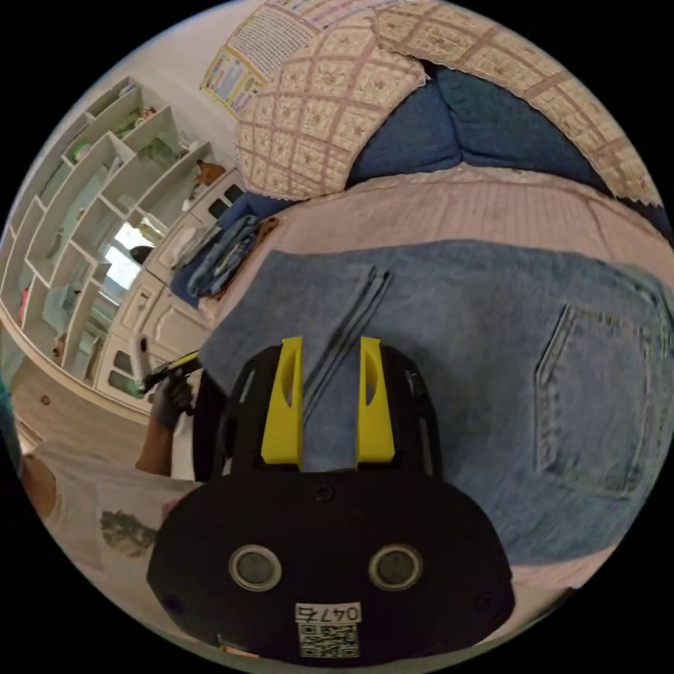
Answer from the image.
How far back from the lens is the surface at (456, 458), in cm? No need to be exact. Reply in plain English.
The surface at (456, 458) appears at a camera distance of 13 cm.

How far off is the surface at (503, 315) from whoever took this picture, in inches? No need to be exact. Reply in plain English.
Seen from the camera, the surface at (503, 315) lies at a depth of 6 in.

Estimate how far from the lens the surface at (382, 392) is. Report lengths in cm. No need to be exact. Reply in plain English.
The distance between the lens and the surface at (382, 392) is 8 cm.

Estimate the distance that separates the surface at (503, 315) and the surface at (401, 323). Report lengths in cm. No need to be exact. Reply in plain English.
Measured point to point, the surface at (503, 315) and the surface at (401, 323) are 11 cm apart.

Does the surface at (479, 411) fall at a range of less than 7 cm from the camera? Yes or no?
no

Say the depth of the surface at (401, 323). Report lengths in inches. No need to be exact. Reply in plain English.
From the viewpoint of this photo, the surface at (401, 323) is 9 in away.

